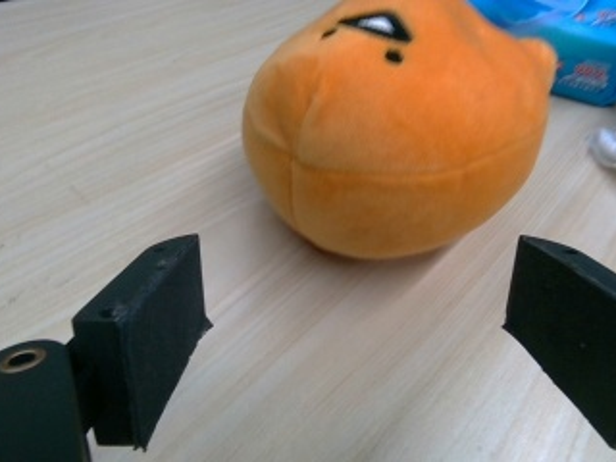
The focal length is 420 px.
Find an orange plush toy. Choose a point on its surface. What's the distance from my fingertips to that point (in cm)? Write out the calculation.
Where the fingertips would meet: pixel (355, 259), depth ≈ 11.4 cm
Orange plush toy: pixel (397, 101), depth ≈ 13.4 cm
Ahead = object depth - fingertip depth = 13.4 - 11.4 = 2.0 cm
Right of the fingertips ≈ 1.5 cm
Down from the fingertips ≈ -4.9 cm
Total distance = √(ahead² + right² + down²) = √(2.0² + 1.5² + (-4.9)²) = 5.5 cm
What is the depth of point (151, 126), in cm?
26.4
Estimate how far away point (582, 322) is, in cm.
7.4
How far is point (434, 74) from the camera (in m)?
0.137
